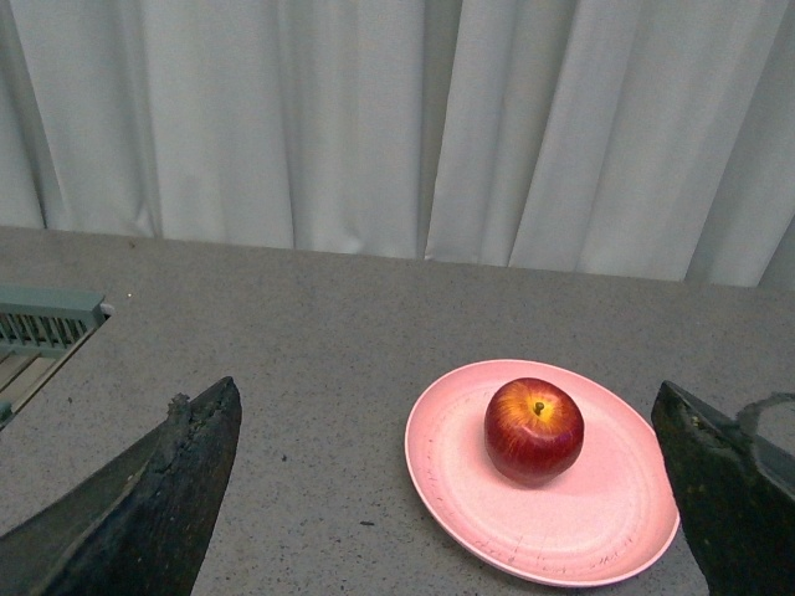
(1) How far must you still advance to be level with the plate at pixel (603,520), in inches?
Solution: 6.8in
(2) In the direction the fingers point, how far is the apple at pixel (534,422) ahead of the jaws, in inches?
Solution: 8.1in
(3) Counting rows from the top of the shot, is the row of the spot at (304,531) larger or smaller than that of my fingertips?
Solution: larger
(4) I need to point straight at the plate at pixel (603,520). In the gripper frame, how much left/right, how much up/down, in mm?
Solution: right 153mm, down 275mm
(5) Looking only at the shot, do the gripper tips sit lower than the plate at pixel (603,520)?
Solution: no
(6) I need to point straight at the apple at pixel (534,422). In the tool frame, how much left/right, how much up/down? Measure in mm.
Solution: right 96mm, down 202mm
